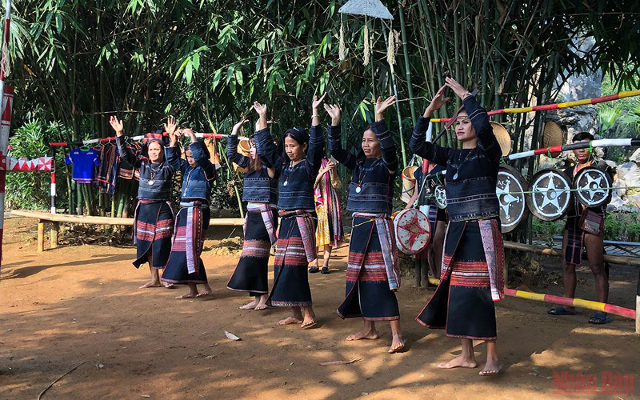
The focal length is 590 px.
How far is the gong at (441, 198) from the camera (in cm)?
534.8
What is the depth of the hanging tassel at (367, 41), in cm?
448.4
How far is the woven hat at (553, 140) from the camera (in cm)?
491.0
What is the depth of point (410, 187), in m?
5.898
